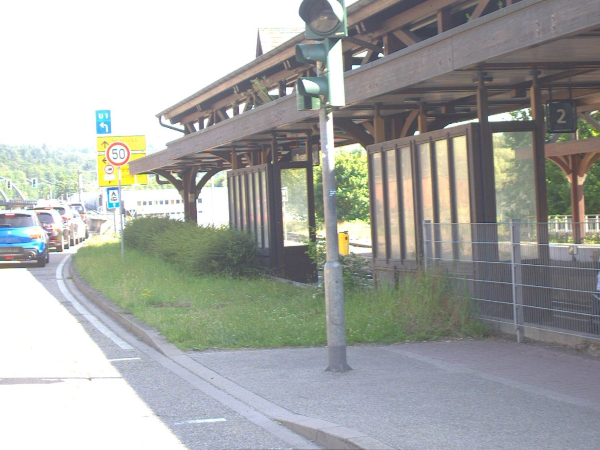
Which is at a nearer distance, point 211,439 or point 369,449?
point 369,449

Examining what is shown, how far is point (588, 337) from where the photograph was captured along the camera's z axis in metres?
11.8

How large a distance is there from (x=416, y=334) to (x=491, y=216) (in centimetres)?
189

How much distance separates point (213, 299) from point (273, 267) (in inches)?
216

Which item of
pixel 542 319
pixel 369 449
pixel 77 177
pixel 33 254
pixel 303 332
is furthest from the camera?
pixel 33 254

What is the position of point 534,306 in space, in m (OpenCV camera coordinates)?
(2.69, 0.94, 14.78)

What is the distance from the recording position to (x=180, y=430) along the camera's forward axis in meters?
8.78

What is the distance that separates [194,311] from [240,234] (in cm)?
741

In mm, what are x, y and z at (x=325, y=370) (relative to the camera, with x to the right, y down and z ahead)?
(231, 1298, 11541)

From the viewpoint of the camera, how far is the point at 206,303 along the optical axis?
55.5ft

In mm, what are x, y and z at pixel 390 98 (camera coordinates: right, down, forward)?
(1247, -1716, 17600)

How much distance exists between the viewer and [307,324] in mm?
14259

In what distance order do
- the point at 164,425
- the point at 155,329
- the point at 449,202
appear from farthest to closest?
the point at 449,202
the point at 155,329
the point at 164,425

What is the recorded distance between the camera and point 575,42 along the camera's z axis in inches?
477

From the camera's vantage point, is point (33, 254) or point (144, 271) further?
point (33, 254)

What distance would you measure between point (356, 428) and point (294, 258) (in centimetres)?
1615

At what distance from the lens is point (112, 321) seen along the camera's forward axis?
16607 mm

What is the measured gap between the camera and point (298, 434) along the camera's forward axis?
27.8ft

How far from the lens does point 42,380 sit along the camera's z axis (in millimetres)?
11373

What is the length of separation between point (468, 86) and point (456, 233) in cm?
260

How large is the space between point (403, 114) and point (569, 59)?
768cm

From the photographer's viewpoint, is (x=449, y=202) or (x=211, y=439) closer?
(x=211, y=439)

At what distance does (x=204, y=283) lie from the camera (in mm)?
21360
